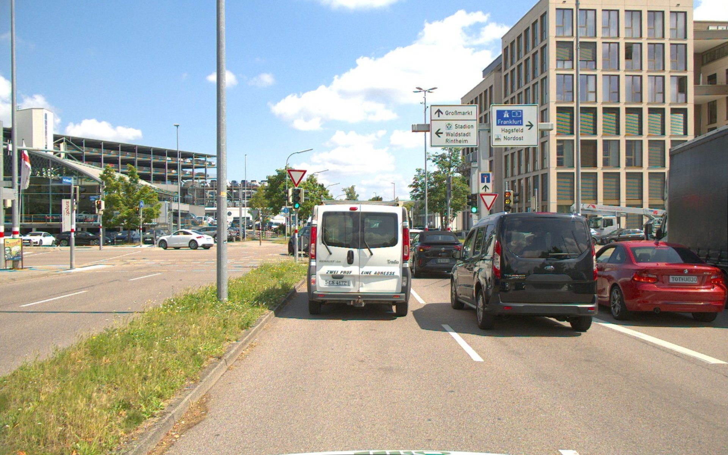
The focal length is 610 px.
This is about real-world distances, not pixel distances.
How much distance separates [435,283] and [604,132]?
58531 millimetres

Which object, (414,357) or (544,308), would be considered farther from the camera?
(544,308)

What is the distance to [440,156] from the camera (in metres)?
71.6

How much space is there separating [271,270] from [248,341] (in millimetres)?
12528

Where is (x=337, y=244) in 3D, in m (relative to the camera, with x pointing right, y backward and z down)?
(-0.56, -10.50, 0.34)

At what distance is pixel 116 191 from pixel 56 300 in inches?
1636

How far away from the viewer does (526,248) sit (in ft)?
32.0

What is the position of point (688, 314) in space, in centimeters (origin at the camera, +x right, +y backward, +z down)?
(630, -1211, 171)

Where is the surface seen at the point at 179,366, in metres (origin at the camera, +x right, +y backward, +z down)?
(-1.90, -6.13, 1.36)

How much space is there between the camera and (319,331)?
30.6 ft

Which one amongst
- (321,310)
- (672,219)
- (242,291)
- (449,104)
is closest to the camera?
(321,310)

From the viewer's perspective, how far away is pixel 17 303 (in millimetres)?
13604

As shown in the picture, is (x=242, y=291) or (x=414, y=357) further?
(x=242, y=291)

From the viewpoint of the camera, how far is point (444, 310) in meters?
12.2

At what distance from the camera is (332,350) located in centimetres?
809

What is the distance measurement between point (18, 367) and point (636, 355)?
7396 millimetres

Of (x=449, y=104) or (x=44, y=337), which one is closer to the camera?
(x=44, y=337)

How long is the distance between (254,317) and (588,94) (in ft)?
223

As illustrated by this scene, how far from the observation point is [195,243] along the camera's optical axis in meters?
42.2

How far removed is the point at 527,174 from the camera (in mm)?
75832

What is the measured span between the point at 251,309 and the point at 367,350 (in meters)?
3.12

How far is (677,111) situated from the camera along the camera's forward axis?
231 ft

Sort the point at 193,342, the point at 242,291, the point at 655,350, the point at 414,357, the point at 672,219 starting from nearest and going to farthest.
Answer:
the point at 193,342 → the point at 414,357 → the point at 655,350 → the point at 242,291 → the point at 672,219
